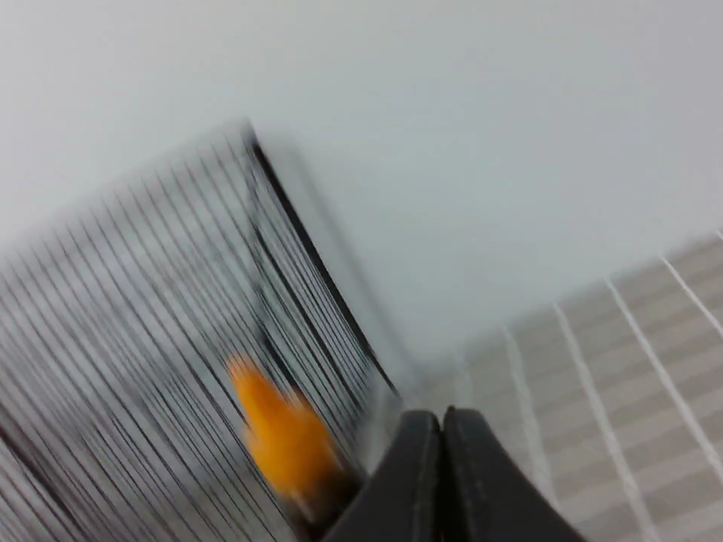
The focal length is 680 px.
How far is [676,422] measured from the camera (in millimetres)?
404

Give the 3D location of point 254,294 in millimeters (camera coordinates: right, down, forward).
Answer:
(-94, 21, 611)

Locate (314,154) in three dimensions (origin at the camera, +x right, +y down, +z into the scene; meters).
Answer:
(-0.037, -0.095, 0.561)

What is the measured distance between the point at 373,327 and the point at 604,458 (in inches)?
10.13

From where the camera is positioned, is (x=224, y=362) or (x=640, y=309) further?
(x=224, y=362)

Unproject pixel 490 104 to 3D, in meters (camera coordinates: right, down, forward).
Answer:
(0.101, -0.131, 0.532)

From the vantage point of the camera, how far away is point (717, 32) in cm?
49.6

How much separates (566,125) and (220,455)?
0.446 metres

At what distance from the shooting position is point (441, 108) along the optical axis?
538 millimetres

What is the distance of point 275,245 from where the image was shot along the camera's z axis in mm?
590

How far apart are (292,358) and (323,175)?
0.537 ft

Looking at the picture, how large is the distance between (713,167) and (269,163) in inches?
14.15

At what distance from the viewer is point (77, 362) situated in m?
0.654

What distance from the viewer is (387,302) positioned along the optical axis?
23.97 inches

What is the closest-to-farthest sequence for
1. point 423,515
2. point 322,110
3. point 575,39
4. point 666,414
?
point 423,515
point 666,414
point 575,39
point 322,110

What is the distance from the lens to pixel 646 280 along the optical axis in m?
0.560

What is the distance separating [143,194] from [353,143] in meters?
0.181

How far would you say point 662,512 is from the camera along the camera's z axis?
1.168ft

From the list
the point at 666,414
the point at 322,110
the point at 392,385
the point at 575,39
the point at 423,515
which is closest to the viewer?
the point at 423,515

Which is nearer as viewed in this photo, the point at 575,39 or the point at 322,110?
the point at 575,39

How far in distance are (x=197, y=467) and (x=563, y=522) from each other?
659 mm

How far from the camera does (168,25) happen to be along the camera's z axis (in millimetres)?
530

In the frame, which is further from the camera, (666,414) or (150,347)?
(150,347)
